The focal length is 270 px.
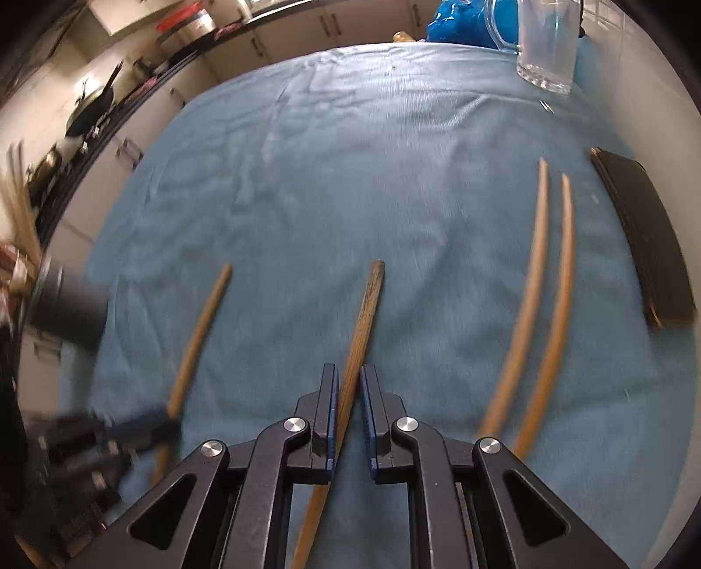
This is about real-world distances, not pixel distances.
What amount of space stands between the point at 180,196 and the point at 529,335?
0.320 meters

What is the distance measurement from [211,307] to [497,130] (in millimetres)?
263

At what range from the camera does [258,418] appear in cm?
13.4

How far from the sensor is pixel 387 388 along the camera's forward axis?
0.125m

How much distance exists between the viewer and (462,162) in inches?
6.28

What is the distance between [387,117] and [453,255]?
0.150 meters

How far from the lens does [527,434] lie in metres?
0.098

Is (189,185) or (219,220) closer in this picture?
(219,220)

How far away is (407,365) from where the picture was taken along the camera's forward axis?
0.126 metres

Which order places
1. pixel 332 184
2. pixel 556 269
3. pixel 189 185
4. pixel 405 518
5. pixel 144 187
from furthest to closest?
pixel 144 187 > pixel 189 185 > pixel 332 184 > pixel 556 269 > pixel 405 518

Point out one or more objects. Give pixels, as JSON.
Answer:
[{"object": "dark flat case", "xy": [644, 237]}]

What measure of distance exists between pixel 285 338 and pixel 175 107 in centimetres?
141.7

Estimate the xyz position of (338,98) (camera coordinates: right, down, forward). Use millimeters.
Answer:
(-8, -215, 224)

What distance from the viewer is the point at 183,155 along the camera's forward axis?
26.9 cm

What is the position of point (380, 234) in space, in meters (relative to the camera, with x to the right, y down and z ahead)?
(0.021, -0.040, 0.154)

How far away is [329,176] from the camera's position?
18.1 centimetres

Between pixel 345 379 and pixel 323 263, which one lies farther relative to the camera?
pixel 323 263

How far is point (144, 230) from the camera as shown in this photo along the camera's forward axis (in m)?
0.230
